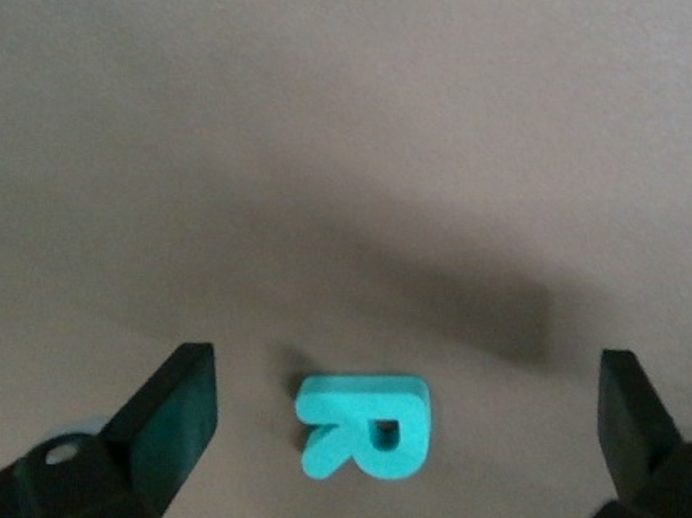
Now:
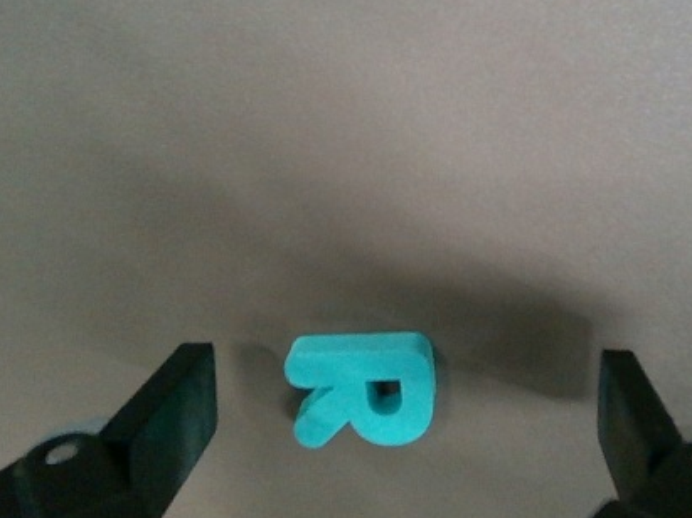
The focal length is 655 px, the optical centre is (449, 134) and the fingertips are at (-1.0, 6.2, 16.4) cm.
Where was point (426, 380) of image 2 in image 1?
[422, 420]
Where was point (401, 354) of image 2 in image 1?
[400, 396]
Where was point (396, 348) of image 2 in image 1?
[396, 392]
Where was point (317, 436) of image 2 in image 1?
[322, 468]
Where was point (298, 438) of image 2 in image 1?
[305, 469]
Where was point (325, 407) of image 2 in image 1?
[330, 442]
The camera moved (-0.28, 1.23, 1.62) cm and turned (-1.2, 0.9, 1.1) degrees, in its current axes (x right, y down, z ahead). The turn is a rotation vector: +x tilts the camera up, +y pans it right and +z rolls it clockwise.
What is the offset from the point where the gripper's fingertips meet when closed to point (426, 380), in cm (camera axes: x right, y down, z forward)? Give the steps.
Same point in image 1: (422, 420)
Lens distortion: small
Without the rotation = (422, 420) rotated by (1.2, -0.9, -1.1) degrees = (417, 405)
Shift in y = 405 - 380 = 25 px
Pixels from centre = 405 - 134 = 271 px
Depth = (focal length * move down - pixels from centre * move ahead) / shift = (655 * 1.23 - 271 * 1.62) / 25 = (805.65 - 439.02) / 25 = 366.63 / 25 = 14.7 cm
Right of the camera = (x - centre x) * depth / focal length = (426 - 449) * 14.7 / 655 = -0.5 cm
Down from the camera = (y - centre y) * depth / focal length = (380 - 134) * 14.7 / 655 = 5.5 cm
Offset = (right, down, depth) - fingertips = (-0.5, 5.5, 14.7) - (-1.0, 6.2, 16.4) = (0.5, -0.7, -1.7) cm
Would the fingertips close on that exact spot? yes
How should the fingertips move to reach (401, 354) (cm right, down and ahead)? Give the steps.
Same point in image 1: (400, 396)
Lens distortion: small
Without the rotation = (400, 396) rotated by (1.2, -0.9, -1.1) degrees = (395, 382)
Shift in y = 382 - 354 = 28 px
Pixels from centre = 382 - 134 = 248 px
Depth = (focal length * move down - pixels from centre * move ahead) / shift = (655 * 1.23 - 248 * 1.62) / 28 = (805.65 - 401.76) / 28 = 403.89 / 28 = 14.4 cm
Right of the camera = (x - centre x) * depth / focal length = (401 - 449) * 14.4 / 655 = -1.1 cm
Down from the camera = (y - centre y) * depth / focal length = (354 - 134) * 14.4 / 655 = 4.8 cm
Offset = (right, down, depth) - fingertips = (-1.1, 4.8, 14.4) - (-1.0, 6.2, 16.4) = (-0.1, -1.4, -2.0) cm
Would the fingertips close on that exact spot? maybe
